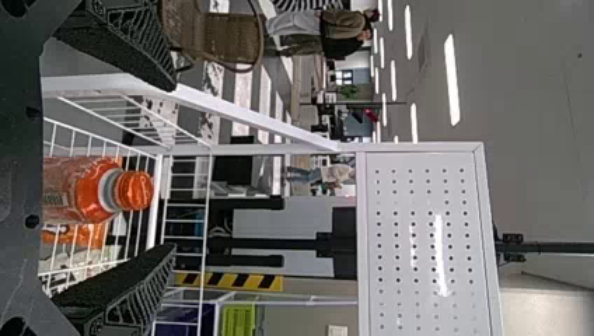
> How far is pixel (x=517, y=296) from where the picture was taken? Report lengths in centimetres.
181.3 cm.
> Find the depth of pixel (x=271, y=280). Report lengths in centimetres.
It's 201.6 cm away.
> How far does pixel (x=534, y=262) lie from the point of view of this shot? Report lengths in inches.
Estimated at 89.2 in.
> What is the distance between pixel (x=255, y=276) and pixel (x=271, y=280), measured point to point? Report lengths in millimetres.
I'd say 124 mm.
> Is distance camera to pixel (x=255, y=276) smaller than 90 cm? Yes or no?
No
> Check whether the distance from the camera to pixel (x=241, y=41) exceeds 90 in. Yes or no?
No
